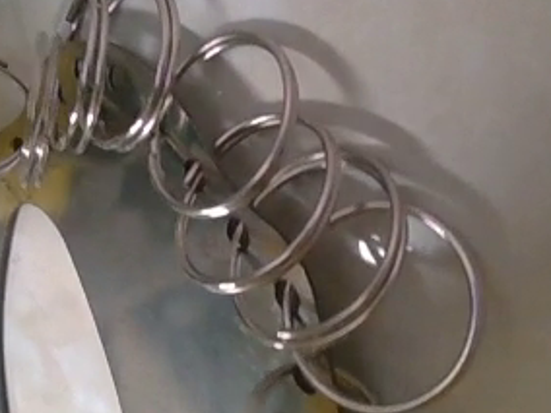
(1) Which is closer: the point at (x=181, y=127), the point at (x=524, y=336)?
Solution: point at (x=524, y=336)
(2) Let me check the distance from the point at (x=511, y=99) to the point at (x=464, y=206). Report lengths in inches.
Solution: 0.5
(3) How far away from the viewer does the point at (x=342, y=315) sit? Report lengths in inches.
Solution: 3.5
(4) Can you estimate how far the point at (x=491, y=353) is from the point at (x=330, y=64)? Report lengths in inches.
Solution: 1.4
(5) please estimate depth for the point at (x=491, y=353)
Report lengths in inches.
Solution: 3.2
